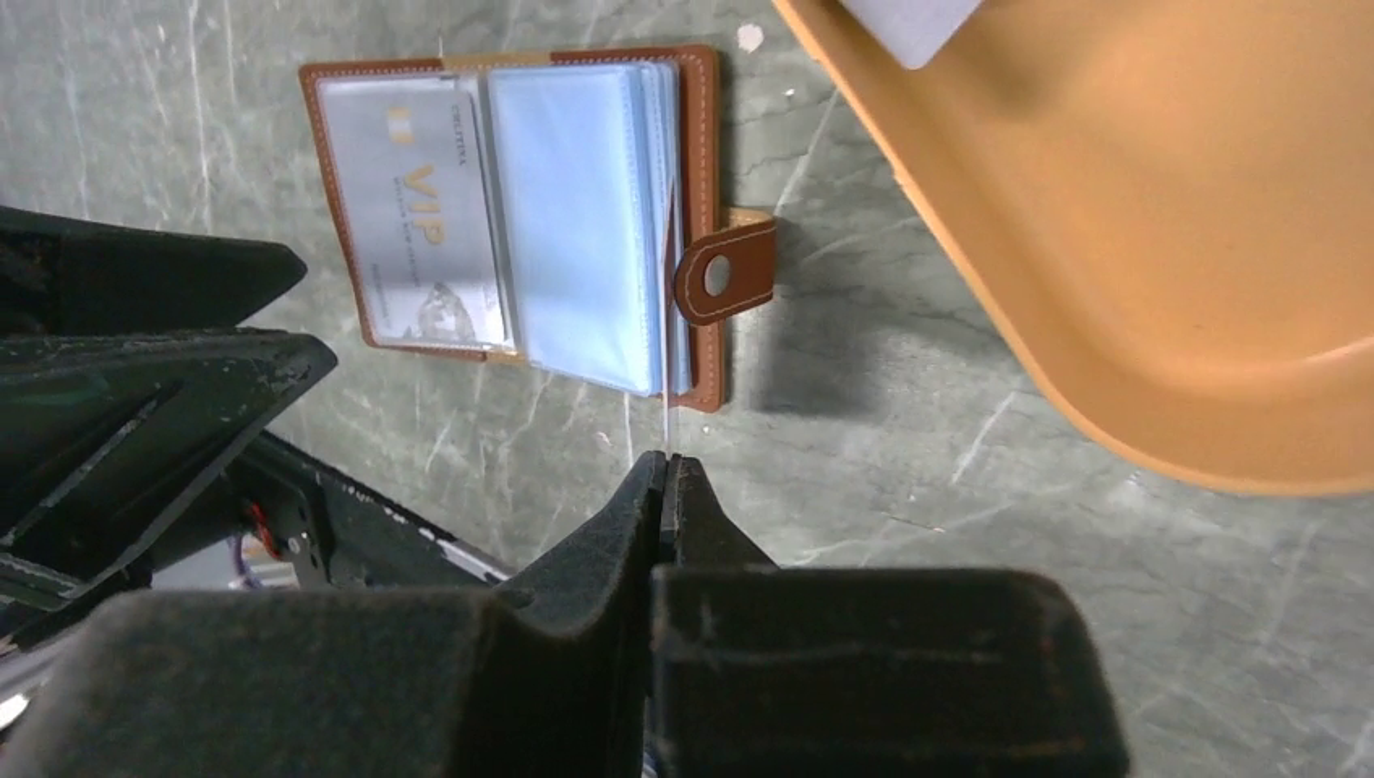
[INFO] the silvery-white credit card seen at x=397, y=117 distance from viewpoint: 0.230 m.
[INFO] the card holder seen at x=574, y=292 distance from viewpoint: 0.221 m.
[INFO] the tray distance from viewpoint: 0.138 m.
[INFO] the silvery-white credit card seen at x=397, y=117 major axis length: 0.093 m.
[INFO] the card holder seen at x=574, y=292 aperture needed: 0.097 m.
